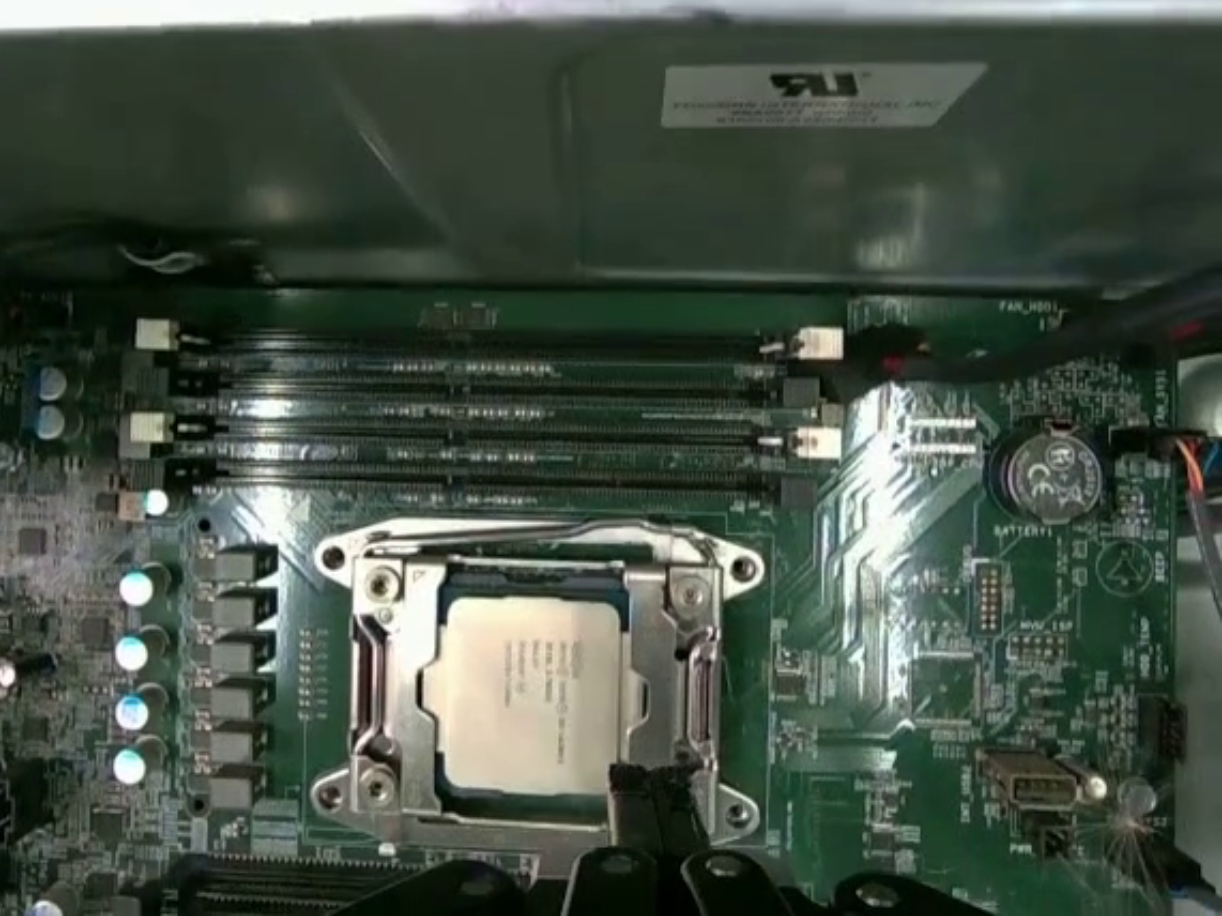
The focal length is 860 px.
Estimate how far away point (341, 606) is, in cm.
19.8
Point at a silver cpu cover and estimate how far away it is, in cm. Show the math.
Location: (497, 692)
Endpoints: (352, 693), (718, 698)
Span in pixels = sqrt((718 - 352)^2 + (698 - 693)^2) = 366 px
True span: about 8.2 cm
Distance = focal length * true span / span in pixels = 860 * 8.2 / 366 = 19.3 cm
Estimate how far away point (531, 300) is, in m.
0.196
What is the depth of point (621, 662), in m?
0.187
